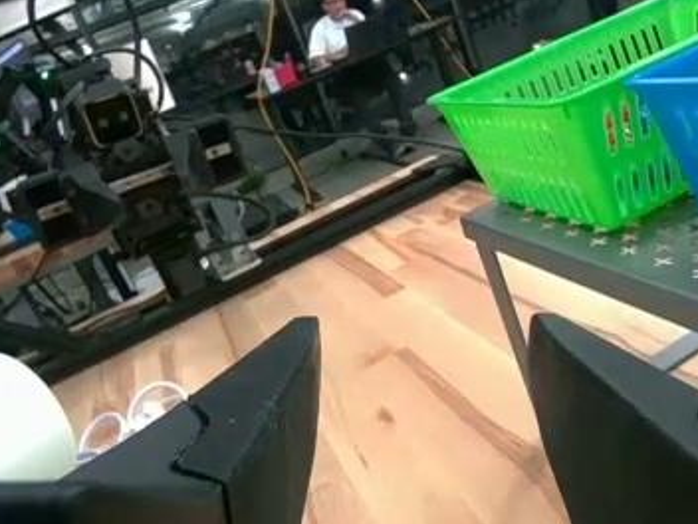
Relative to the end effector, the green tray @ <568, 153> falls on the right.
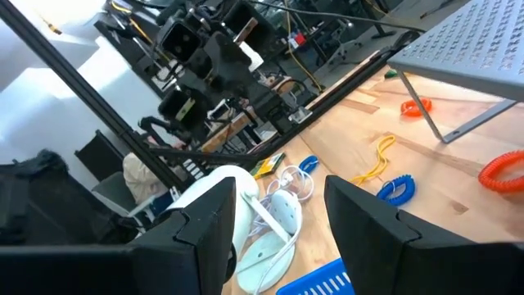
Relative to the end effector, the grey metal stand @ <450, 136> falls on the right.
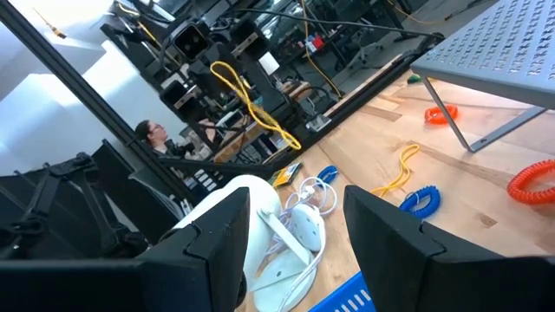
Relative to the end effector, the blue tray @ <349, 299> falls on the right.
